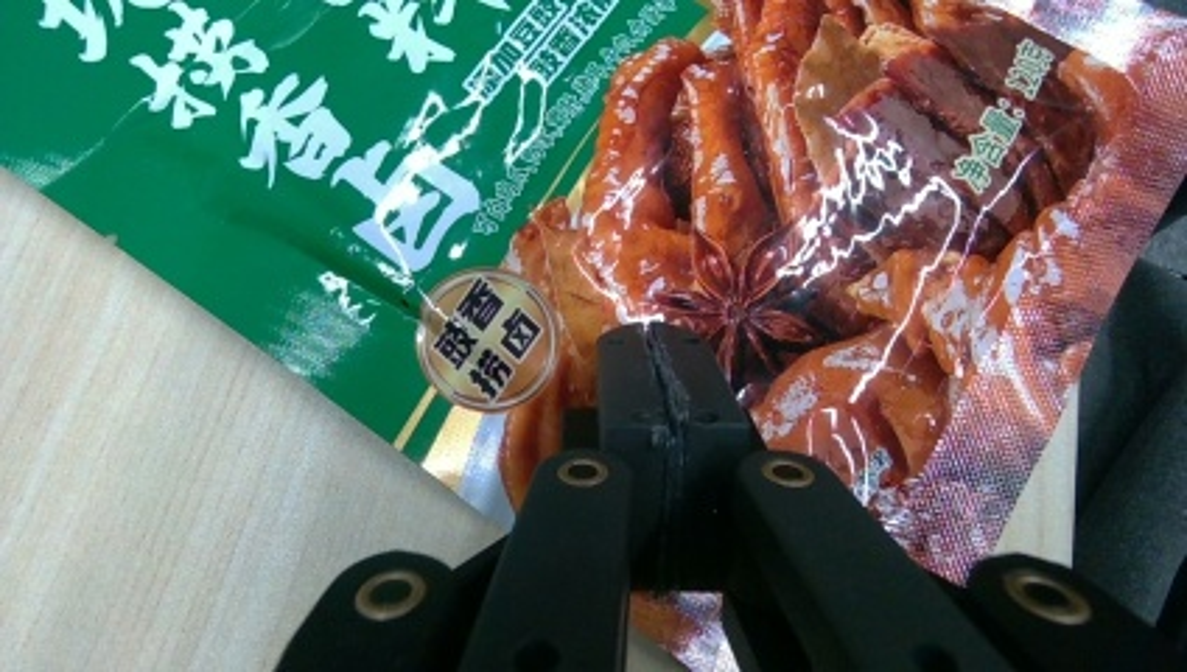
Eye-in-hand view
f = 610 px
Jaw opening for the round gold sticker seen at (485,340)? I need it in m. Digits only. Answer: 0.025
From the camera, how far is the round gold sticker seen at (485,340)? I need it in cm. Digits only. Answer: 10.8
